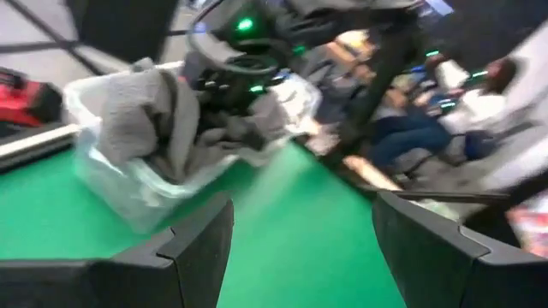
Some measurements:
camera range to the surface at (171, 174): 35.8 cm.
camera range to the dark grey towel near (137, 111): 32.6 cm.
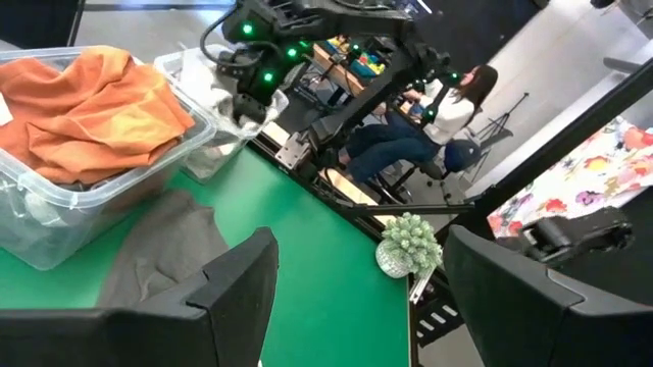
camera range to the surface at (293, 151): 84.9 cm.
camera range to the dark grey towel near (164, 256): 46.3 cm.
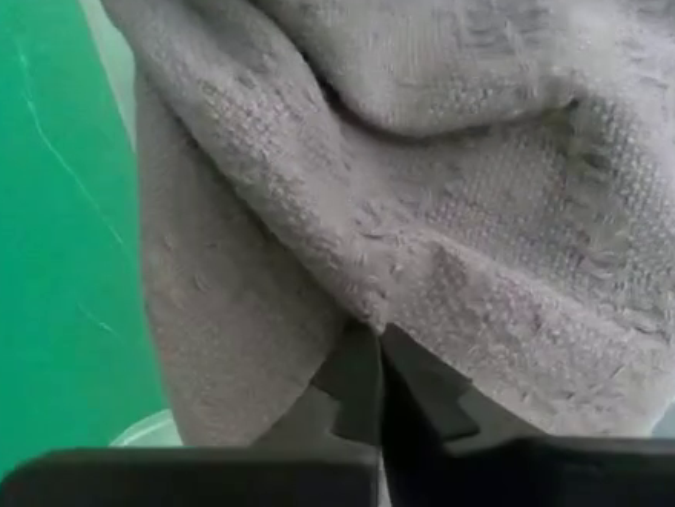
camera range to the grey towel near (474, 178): 11.6 cm.
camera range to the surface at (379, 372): 8.1 cm.
